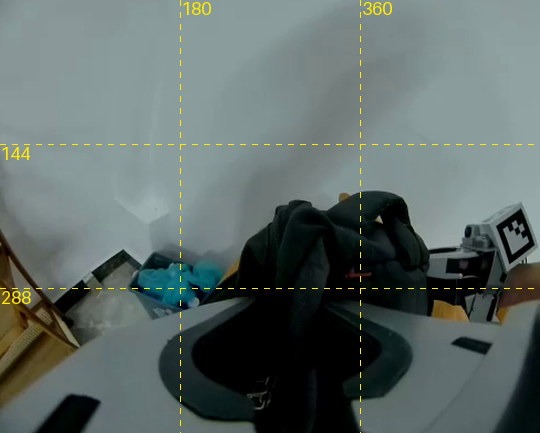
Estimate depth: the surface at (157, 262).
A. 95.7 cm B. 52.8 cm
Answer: B
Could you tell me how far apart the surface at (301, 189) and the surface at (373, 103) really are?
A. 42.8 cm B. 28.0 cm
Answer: B
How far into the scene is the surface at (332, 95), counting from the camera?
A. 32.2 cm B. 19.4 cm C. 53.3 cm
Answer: A
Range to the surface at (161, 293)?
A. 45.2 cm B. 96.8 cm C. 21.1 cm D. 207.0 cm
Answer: A
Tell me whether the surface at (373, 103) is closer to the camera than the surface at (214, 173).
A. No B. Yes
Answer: B
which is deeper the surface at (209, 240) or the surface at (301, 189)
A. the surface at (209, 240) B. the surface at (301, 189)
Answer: A
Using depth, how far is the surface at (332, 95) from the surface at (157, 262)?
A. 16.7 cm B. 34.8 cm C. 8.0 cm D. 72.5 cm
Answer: D
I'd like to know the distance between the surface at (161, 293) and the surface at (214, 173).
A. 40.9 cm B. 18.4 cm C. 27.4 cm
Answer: A
